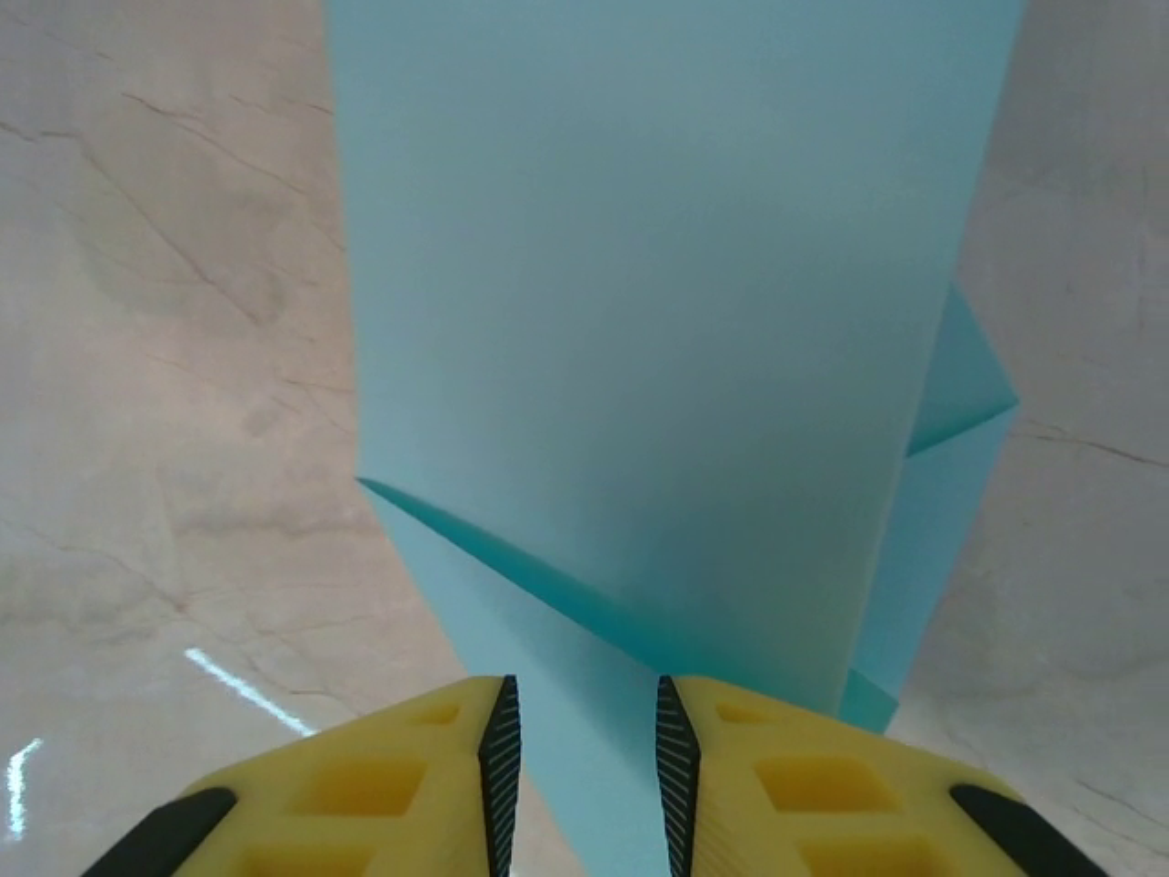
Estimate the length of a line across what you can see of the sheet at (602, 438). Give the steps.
Actual size ≈ 10.9 cm
Edges: (358, 438), (1001, 438)
Size in pixels = 1001 - 358 = 643 px
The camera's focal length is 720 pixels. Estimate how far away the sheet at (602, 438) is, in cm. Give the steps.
Depth = focal length × actual size / size in pixels = 720 × 10.9 / 643 = 12.2 cm
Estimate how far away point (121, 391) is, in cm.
15.6
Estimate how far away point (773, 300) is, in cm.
11.4
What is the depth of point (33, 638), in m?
0.176
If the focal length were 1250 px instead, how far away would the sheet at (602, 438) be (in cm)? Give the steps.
Depth = focal length × actual size / size in pixels = 1250 × 10.9 / 643 = 21.2 cm
